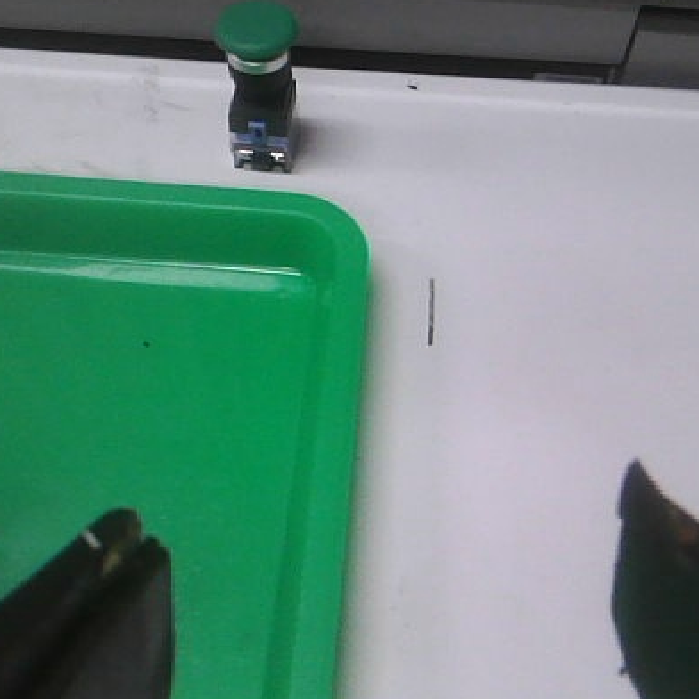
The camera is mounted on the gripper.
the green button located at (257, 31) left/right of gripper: Left.
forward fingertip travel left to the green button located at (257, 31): 0.32 m.
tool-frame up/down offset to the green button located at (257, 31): Up by 0.06 m.
